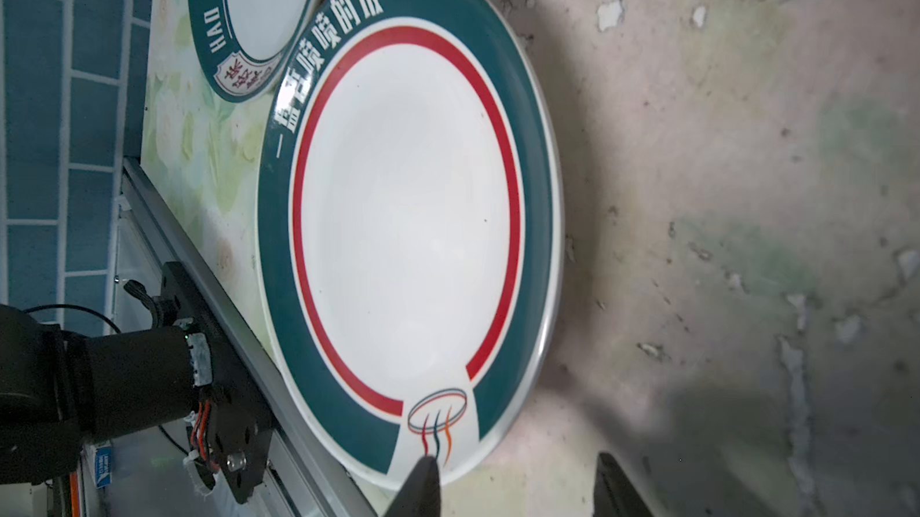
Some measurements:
[INFO] L/R of the glossy round ringed plate at [408, 213] w.r.t. gripper: Left
[INFO] gripper approach distance the glossy round ringed plate at [408, 213]: 3.5 inches
